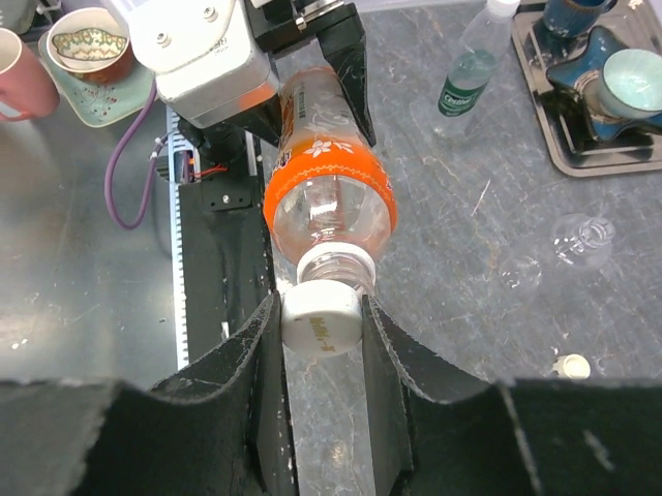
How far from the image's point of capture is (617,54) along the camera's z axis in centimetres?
59.3

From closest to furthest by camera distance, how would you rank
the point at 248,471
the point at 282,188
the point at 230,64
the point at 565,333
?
the point at 248,471 < the point at 230,64 < the point at 282,188 < the point at 565,333

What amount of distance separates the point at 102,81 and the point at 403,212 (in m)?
0.487

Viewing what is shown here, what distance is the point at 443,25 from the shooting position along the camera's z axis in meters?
0.694

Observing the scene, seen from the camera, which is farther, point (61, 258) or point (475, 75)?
point (61, 258)

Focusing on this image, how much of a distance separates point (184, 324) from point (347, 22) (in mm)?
443

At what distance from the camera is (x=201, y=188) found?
1.906 feet

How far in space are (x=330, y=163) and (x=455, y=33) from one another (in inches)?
25.76

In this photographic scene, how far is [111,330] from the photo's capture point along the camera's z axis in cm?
52.4

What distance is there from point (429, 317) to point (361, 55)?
0.397 meters

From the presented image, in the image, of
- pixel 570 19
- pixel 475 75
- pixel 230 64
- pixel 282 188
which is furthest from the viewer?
pixel 570 19

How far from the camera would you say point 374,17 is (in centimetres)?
69.8

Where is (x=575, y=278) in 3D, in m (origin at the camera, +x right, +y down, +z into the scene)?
(0.340, 0.041, 0.554)

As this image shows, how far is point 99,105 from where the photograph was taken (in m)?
0.614

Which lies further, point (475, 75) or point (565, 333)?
point (565, 333)

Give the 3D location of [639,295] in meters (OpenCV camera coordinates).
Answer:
(0.425, 0.063, 0.548)

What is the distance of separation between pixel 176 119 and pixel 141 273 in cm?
24.8

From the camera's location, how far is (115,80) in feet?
1.981

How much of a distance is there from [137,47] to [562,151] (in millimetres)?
634

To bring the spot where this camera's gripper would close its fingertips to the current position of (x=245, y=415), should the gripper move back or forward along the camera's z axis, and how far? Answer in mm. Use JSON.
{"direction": "back", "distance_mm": 80}

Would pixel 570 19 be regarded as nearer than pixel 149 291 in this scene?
No

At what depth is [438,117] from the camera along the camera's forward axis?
57.7 centimetres

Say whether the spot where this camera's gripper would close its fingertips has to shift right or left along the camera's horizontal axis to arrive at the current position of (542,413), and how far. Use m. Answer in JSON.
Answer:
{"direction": "right", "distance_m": 0.019}

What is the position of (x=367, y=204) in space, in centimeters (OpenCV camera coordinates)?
(1.6, -1.9, 17.0)

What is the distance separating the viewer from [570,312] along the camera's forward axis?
0.539m

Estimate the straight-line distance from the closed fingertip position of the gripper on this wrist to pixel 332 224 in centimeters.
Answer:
3.5

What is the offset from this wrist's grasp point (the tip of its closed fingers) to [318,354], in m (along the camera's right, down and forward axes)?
(-0.002, 0.019, 0.001)
